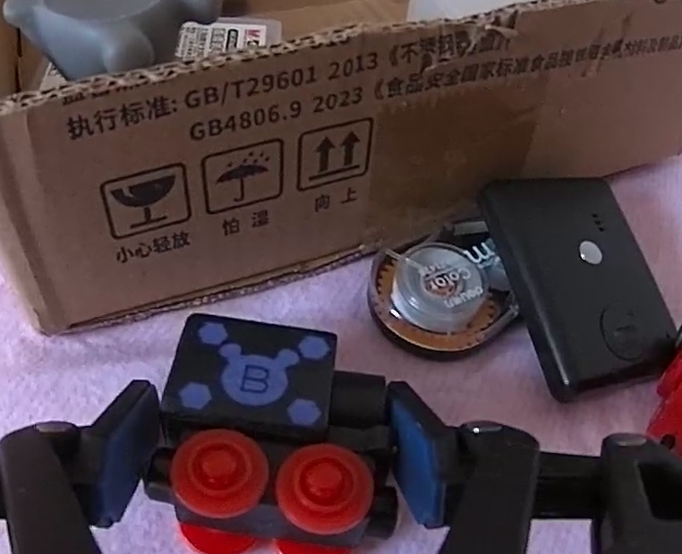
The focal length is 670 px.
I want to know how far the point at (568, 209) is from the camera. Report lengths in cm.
~19.1 cm

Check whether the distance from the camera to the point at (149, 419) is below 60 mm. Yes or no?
no

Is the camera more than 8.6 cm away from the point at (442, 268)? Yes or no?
yes

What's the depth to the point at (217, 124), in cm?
~14.1 cm

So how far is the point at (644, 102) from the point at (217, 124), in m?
~0.147 m

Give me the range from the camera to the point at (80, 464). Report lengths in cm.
~9.7 cm

